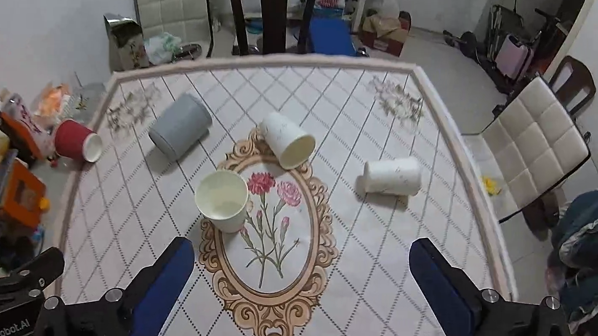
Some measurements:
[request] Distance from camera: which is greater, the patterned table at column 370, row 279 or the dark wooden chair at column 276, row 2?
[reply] the dark wooden chair
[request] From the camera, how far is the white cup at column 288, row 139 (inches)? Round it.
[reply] 16 in
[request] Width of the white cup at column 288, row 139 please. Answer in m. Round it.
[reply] 0.06 m
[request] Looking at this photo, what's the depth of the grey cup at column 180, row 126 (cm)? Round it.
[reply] 41 cm
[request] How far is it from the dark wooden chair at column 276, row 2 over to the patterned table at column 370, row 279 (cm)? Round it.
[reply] 117 cm
